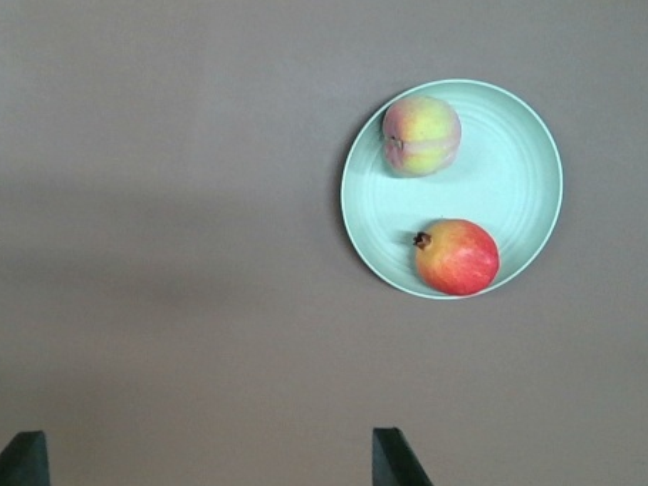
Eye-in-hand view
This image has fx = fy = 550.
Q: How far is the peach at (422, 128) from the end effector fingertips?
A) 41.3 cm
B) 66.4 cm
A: A) 41.3 cm
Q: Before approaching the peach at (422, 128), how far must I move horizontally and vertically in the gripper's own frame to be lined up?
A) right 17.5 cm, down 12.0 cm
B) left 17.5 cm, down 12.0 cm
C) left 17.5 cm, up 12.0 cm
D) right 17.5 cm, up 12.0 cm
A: D) right 17.5 cm, up 12.0 cm
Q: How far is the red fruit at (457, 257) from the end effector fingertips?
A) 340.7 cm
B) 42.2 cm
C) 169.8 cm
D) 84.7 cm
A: B) 42.2 cm
